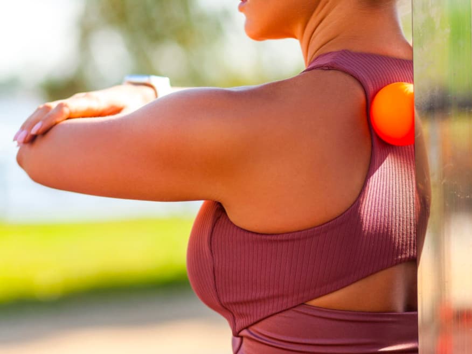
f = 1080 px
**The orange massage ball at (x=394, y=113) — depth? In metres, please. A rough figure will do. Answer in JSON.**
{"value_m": 1.12}

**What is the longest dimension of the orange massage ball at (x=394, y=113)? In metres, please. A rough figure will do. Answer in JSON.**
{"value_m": 0.06}

